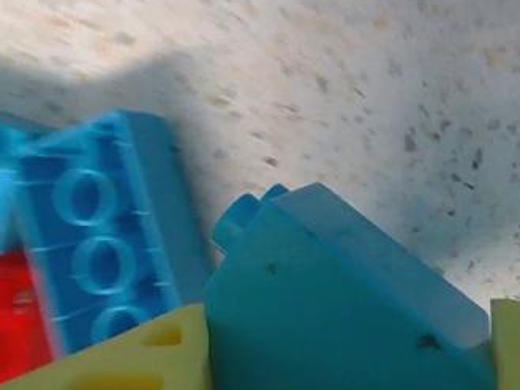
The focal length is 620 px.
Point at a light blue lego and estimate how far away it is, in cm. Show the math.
Location: (342, 335)
Edge pixels: (211, 348), (488, 324)
Size in the image = sqrt((488 - 211)**2 + (348 - 324)**2) = 278 px
Physical size ~ 3.7 cm
Depth = focal length * physical size / size in the image = 620 * 3.7 / 278 = 8.3 cm
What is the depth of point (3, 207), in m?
0.148
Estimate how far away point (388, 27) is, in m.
0.150
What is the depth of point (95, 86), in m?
0.167
